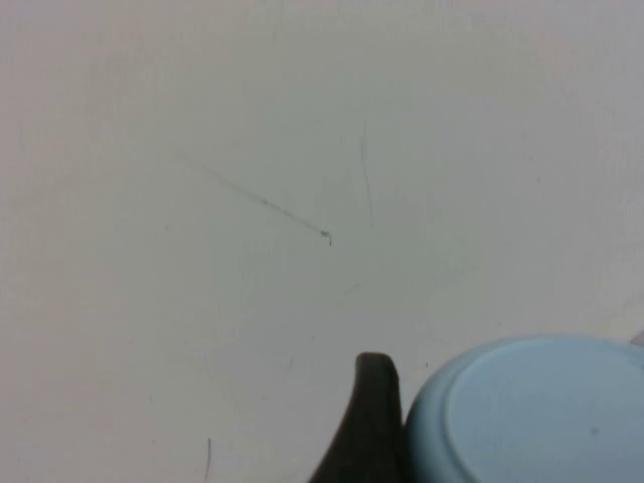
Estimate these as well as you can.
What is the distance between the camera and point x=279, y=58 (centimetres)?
29.7 cm

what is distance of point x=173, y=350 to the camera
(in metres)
0.318 m

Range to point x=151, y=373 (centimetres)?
31.9 cm

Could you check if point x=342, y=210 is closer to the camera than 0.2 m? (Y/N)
N

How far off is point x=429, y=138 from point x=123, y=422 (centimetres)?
21.7 cm

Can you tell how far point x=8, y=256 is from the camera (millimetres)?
284 mm

